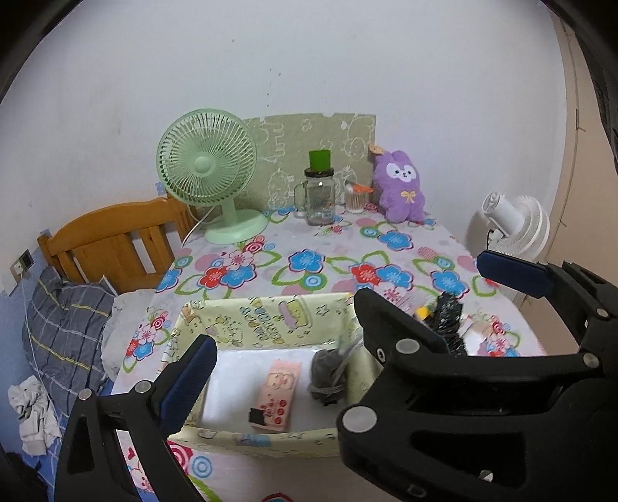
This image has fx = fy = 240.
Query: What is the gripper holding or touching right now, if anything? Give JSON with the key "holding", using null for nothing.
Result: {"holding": null}
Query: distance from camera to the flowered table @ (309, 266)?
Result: Measured from the camera, the flowered table @ (309, 266) is 468 mm away.
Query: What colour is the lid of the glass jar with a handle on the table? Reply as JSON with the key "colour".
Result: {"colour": "green"}
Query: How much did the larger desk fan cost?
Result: The photo can't tell me what the fan cost.
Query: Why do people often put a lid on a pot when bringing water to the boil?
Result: The lid keeps heat and steam in, so the water boils sooner.
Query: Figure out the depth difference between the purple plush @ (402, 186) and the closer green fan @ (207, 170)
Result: The camera's distance to the purple plush @ (402, 186) is greater than its distance to the green fan @ (207, 170) by 173 mm.
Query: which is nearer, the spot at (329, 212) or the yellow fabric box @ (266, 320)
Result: Of the two, the spot at (329, 212) and the yellow fabric box @ (266, 320), the one nearest the camera is the yellow fabric box @ (266, 320).
